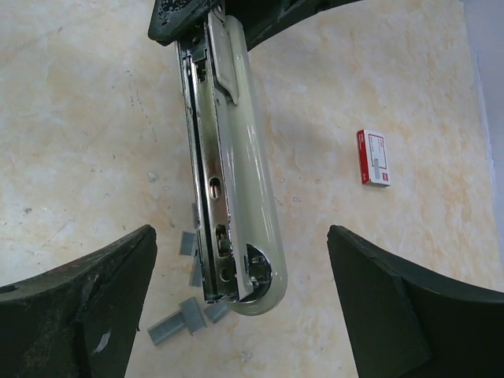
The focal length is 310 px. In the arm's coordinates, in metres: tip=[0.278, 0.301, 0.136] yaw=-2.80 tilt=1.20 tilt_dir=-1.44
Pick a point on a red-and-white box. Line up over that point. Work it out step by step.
Red-and-white box: pixel (375, 172)
Where the gripper would land: (244, 233)
Offset right in the picture ≈ 0.229 m
Offset up in the picture ≈ 0.101 m
Picture right, in the arm's axes = (cos(yaw), sin(yaw)) = (cos(-2.80), sin(-2.80)) = (-0.942, -0.335)
Picture up, in the arm's axes = (-sin(yaw), cos(yaw)) = (0.335, -0.942)
Move = offset right * picture right + offset up * picture up = 0.229 * (-0.942, -0.335) + 0.101 * (0.335, -0.942) = (-0.182, -0.172) m
Target = tip + move = (0.278, 0.301) + (-0.182, -0.172) = (0.096, 0.129) m
Length of the move = sqrt((-0.182)^2 + (-0.172)^2) = 0.250 m
Lined up before the move (within 0.02 m)? 0.250 >= 0.02, so no
